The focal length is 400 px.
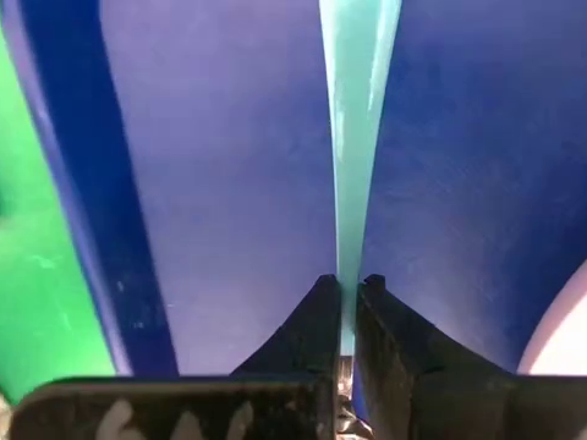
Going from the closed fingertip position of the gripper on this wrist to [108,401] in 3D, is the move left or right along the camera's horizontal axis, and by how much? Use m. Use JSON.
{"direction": "left", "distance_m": 0.031}

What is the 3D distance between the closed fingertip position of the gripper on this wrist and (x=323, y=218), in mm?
54

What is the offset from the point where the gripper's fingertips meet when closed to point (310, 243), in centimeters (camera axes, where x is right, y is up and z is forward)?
(-0.8, 1.0, 5.6)

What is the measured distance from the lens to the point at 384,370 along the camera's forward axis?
0.070 metres

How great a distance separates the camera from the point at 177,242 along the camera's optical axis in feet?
0.580

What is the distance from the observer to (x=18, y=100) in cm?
16.5

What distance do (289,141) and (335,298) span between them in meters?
0.077

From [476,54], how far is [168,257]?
14.6cm

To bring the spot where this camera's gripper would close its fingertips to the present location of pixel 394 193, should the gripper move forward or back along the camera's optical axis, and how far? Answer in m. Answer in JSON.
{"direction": "forward", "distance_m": 0.040}

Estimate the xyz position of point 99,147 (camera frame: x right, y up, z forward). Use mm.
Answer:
(-73, 28, 153)

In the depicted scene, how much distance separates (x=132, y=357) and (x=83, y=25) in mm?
140

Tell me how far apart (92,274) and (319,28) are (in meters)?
0.129

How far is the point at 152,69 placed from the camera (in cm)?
14.7

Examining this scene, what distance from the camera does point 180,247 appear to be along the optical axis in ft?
0.582

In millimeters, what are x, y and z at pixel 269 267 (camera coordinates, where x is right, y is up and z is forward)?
(-10, -21, 173)

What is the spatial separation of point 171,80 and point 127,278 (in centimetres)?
8.6

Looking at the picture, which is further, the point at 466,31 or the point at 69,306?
the point at 69,306

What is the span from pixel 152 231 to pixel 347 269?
10.4cm

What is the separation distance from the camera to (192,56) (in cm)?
14.2

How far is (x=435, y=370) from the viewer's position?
0.187 ft

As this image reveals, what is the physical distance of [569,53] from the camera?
4.68 inches

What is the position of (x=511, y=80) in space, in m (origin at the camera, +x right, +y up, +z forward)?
(0.071, 0.045, 0.125)

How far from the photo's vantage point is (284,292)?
0.583ft

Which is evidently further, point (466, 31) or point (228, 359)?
point (228, 359)

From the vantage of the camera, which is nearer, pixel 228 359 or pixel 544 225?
pixel 544 225
